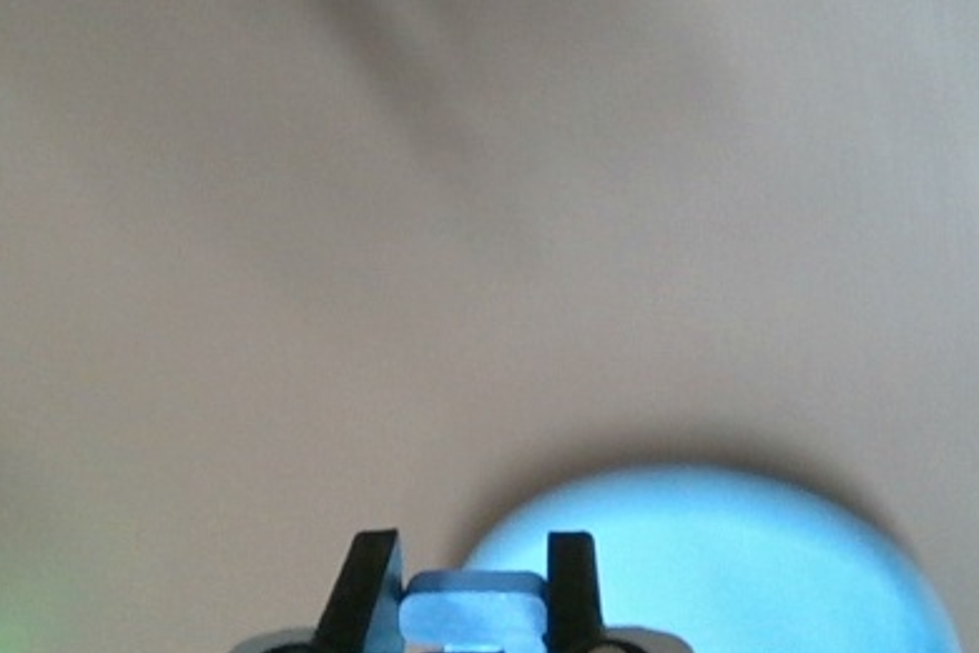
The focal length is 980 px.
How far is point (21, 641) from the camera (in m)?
0.466
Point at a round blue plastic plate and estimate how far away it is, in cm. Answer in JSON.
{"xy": [746, 566], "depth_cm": 36.3}
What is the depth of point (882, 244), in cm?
31.5
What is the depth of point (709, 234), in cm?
32.4
